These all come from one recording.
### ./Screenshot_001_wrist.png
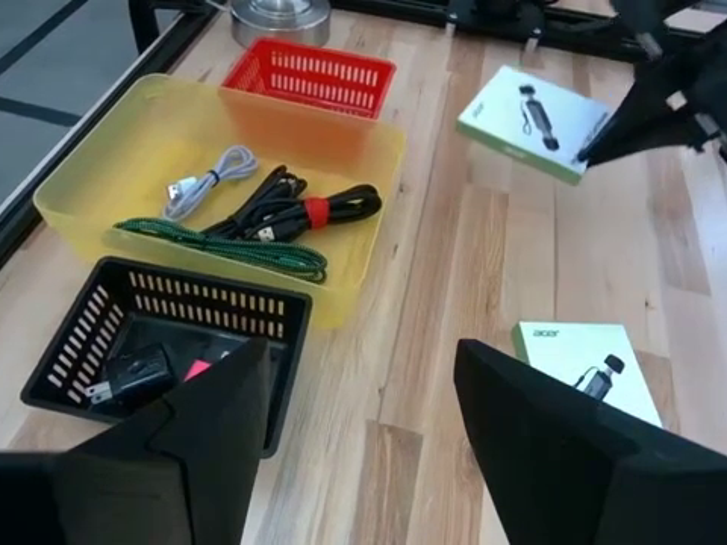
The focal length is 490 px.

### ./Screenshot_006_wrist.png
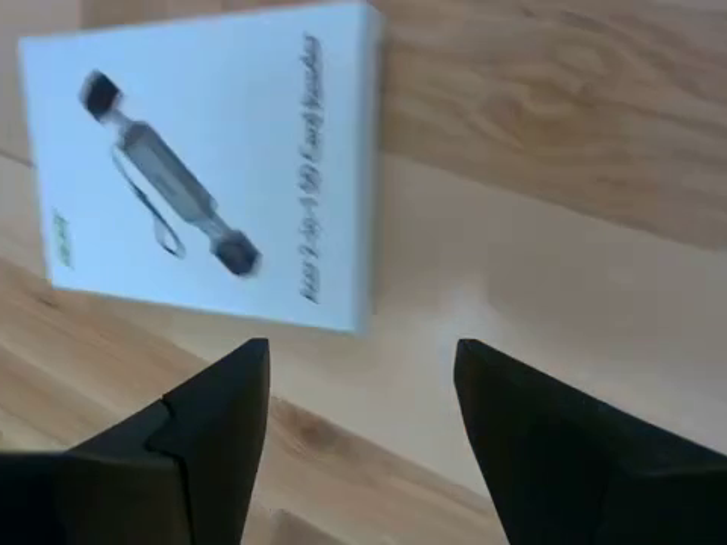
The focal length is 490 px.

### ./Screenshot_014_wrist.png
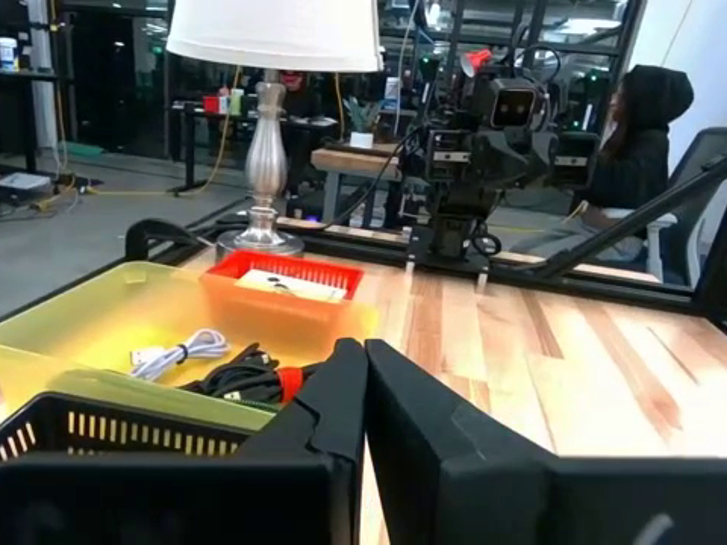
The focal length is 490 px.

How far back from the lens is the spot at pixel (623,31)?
~362.3 centimeters
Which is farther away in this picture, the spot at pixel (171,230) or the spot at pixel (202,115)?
The spot at pixel (202,115)
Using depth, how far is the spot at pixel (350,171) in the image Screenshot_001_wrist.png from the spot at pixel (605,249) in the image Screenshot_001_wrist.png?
~24.4 centimeters
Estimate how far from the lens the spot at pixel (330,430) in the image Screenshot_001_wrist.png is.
~33.3 centimeters
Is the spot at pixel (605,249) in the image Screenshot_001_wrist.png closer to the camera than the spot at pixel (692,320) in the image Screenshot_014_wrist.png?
Yes
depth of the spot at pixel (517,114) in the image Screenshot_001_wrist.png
~45.9 centimeters
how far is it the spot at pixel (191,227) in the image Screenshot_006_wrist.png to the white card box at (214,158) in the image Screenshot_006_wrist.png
~2.3 centimeters
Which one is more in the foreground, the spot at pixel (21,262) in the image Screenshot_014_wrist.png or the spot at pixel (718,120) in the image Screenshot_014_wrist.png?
The spot at pixel (21,262) in the image Screenshot_014_wrist.png
